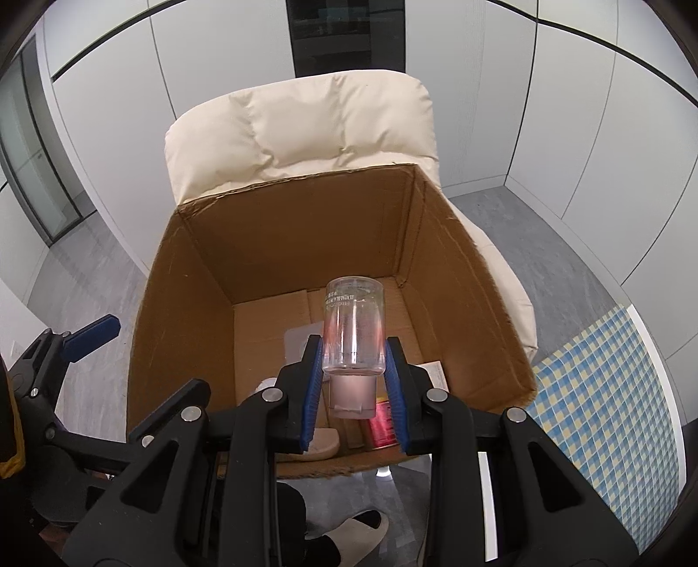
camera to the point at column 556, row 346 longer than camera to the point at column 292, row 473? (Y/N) Y.
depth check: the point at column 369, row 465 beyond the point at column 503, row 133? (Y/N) N.
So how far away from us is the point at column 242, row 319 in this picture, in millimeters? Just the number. 413
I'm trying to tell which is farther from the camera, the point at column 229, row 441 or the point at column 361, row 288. point at column 361, row 288
